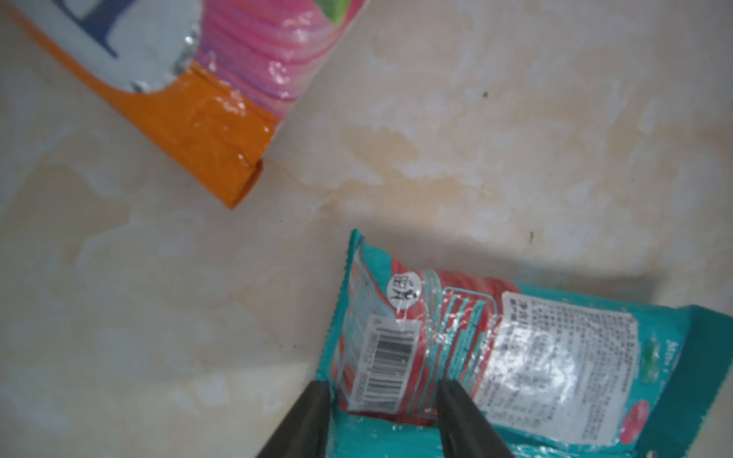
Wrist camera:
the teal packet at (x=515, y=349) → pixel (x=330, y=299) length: 7 cm.
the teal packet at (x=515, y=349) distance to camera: 9 cm.
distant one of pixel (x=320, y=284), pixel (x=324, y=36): Pixel (x=320, y=284).
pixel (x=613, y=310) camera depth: 10 cm.
